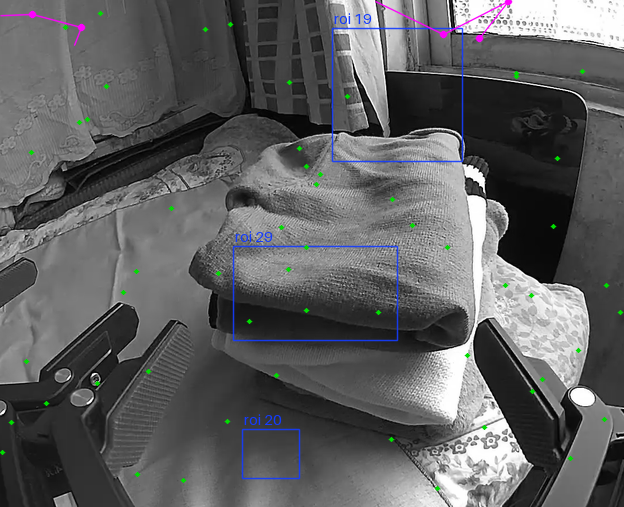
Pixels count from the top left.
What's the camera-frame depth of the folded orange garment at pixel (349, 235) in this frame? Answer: Roughly 18.8 cm.
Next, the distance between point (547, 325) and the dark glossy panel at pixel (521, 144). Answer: Close to 31.2 cm.
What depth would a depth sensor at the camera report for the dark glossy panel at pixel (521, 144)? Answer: 44.9 cm.
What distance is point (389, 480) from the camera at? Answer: Looks like 19.9 cm.
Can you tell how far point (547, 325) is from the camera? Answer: 26.9 cm, roughly.
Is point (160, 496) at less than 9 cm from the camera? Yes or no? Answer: no
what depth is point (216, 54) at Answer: Estimated at 79.2 cm.
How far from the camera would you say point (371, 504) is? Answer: Close to 18.7 cm.
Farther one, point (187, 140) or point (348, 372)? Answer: Point (187, 140), by depth.
